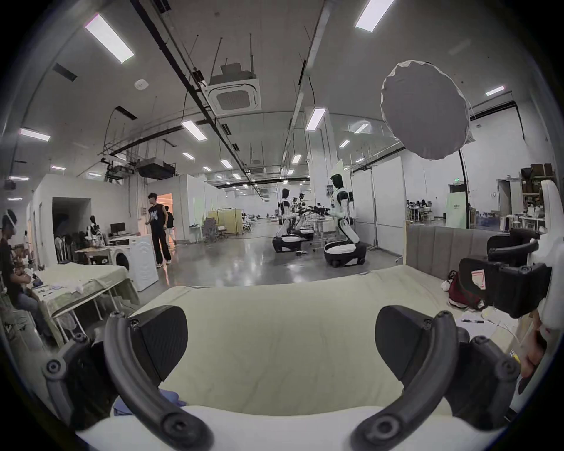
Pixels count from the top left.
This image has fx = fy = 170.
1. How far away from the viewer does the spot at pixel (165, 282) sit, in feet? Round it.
8 feet.
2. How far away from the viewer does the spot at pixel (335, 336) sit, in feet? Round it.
2 feet.
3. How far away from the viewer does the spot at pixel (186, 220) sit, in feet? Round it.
21 feet.
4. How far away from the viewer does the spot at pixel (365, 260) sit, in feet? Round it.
9 feet.
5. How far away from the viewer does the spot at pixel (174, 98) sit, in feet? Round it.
10 feet.
